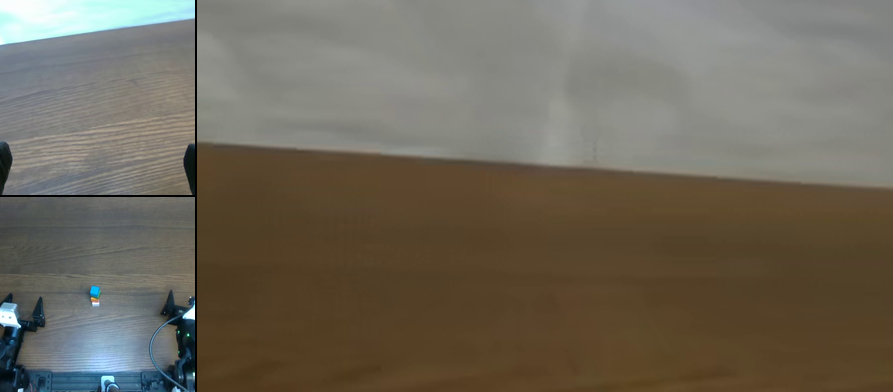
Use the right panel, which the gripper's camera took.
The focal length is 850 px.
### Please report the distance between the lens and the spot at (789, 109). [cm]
73.9 cm.

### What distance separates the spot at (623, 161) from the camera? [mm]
716 mm.

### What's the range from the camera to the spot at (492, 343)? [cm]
45.0 cm.

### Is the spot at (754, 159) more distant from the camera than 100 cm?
No.

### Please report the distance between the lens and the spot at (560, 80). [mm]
663 mm.

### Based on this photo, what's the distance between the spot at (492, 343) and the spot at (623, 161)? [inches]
11.8 in.

